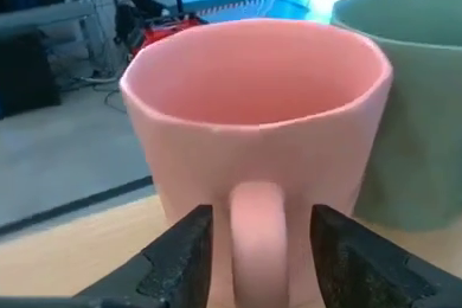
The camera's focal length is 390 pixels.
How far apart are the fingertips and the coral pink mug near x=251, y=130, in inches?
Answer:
About 1.1 inches
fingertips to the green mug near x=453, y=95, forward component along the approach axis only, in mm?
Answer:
About 37 millimeters
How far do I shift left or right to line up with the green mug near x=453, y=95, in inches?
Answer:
2.8 inches to the right
